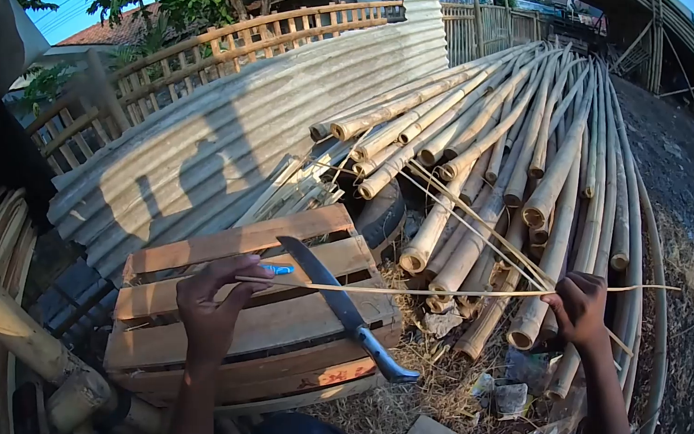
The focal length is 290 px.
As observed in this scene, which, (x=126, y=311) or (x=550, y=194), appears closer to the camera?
(x=126, y=311)

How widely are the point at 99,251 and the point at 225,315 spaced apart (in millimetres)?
928

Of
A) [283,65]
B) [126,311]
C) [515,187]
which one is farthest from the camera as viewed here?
[283,65]

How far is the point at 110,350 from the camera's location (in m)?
0.377

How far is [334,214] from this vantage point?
670mm

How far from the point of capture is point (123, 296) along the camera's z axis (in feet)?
1.587

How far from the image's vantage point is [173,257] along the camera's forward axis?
57.7 cm

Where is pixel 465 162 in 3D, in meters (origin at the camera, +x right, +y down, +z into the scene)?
(0.390, -0.177, 0.883)

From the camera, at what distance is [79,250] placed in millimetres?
828

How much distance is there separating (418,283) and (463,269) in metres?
0.193

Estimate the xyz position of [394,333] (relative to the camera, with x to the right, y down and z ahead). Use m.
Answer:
(0.087, 0.202, 0.472)

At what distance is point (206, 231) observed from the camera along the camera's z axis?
1.060 metres

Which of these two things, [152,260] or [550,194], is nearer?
[152,260]

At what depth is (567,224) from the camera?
0.750 metres

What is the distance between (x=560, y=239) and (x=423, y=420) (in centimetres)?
66.7

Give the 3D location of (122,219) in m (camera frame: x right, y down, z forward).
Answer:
(-0.798, 0.004, 0.803)

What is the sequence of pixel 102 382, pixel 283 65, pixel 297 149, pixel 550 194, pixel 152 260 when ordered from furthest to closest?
pixel 297 149 > pixel 283 65 > pixel 550 194 > pixel 152 260 > pixel 102 382

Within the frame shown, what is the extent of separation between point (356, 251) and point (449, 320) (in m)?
0.443

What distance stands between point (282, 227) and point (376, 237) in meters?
0.341

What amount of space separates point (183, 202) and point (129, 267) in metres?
0.461

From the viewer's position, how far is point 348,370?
1.783 ft

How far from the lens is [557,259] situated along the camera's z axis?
67.8 centimetres

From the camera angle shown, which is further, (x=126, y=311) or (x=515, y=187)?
(x=515, y=187)
